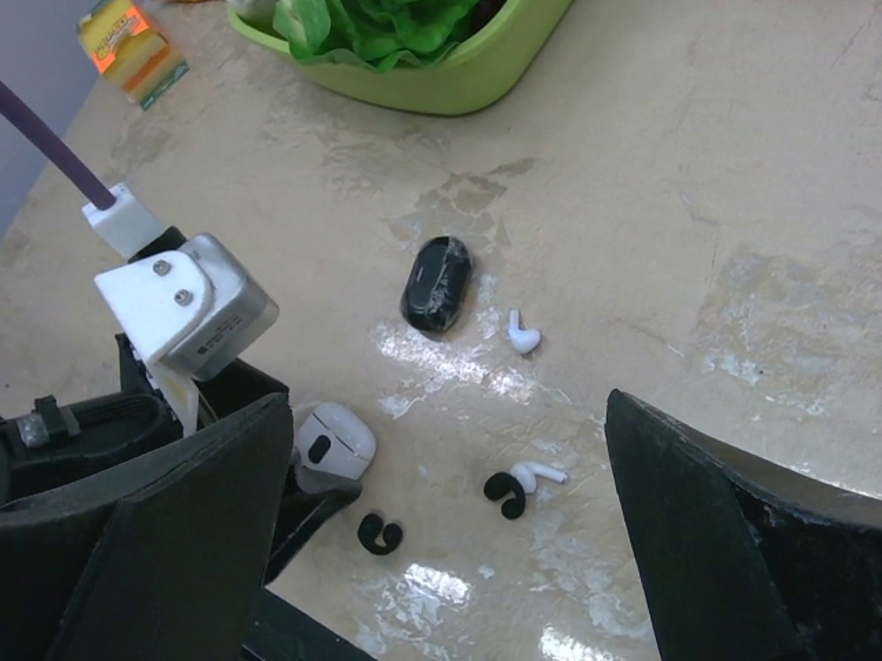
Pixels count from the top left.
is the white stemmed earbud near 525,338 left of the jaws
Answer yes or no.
No
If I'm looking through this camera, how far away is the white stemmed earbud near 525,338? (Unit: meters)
The white stemmed earbud near 525,338 sits about 0.331 m away.
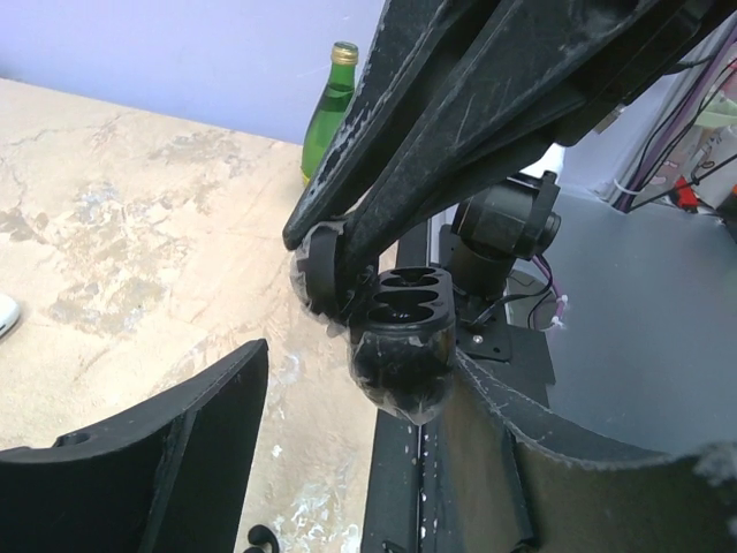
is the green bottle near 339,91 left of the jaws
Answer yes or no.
Yes
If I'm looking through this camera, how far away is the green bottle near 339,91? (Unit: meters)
The green bottle near 339,91 sits about 0.477 m away.
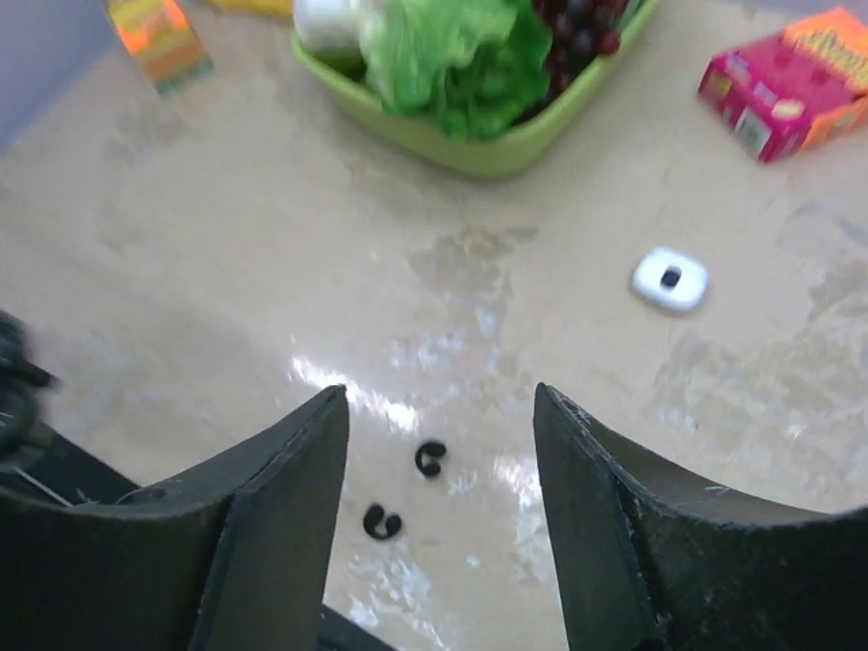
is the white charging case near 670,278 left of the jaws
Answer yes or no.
No
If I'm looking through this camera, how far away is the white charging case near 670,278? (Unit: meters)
The white charging case near 670,278 sits about 0.411 m away.
